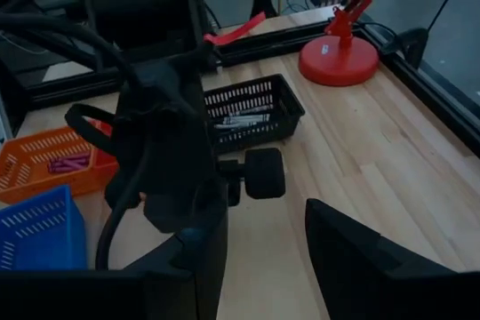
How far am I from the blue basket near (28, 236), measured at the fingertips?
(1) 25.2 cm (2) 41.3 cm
2
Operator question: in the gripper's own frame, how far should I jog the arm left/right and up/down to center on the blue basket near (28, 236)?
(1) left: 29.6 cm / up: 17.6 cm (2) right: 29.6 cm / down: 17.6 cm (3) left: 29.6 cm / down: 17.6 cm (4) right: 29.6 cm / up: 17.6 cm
3
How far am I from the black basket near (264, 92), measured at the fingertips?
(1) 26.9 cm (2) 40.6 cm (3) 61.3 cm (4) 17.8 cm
2
